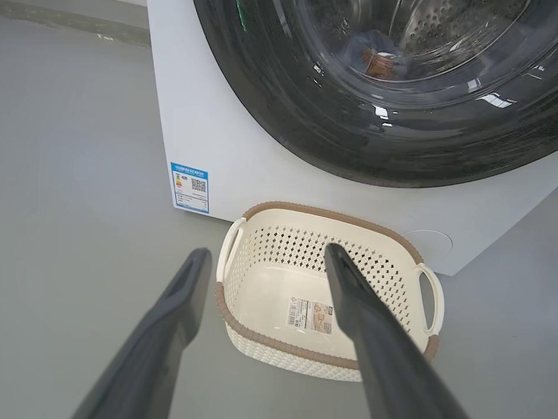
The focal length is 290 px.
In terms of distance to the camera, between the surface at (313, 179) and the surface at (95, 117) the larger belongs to the surface at (95, 117).
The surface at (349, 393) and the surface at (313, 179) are 0.312 m apart.
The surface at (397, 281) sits 0.448 m from the camera.
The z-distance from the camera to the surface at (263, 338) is 0.304 m.
